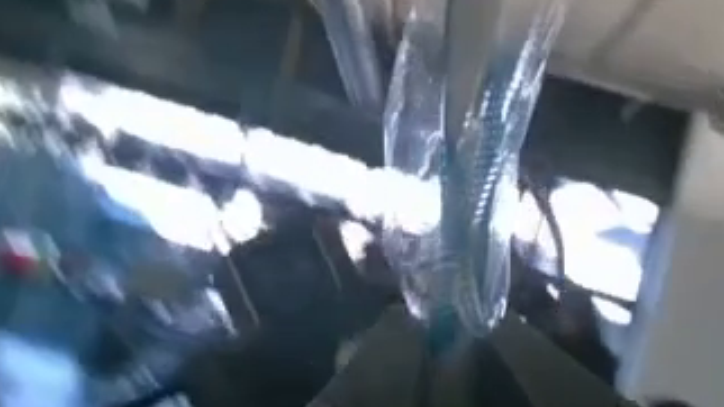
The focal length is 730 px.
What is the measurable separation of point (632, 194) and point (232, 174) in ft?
8.123

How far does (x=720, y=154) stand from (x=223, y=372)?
15.433ft

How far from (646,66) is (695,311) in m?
1.493

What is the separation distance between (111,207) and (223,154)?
727mm

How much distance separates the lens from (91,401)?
13.565ft

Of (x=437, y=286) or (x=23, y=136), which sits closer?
(x=437, y=286)

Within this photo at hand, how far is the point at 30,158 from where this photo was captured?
4.364 m

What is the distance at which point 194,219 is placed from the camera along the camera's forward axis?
4333mm

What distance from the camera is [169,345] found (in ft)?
13.745

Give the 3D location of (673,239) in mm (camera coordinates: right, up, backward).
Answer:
(1901, -219, -4356)

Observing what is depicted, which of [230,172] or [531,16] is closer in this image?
[531,16]

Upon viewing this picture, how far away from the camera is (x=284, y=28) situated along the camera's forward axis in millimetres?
4497

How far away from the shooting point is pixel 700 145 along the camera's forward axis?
4.413 m

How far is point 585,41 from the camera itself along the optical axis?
4.305 metres

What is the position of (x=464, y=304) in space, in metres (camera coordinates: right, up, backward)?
(0.013, -0.013, -0.094)

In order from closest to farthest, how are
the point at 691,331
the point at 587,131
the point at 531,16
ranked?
1. the point at 531,16
2. the point at 691,331
3. the point at 587,131

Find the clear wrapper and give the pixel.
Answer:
[466, 174]

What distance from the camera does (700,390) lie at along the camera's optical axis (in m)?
4.132
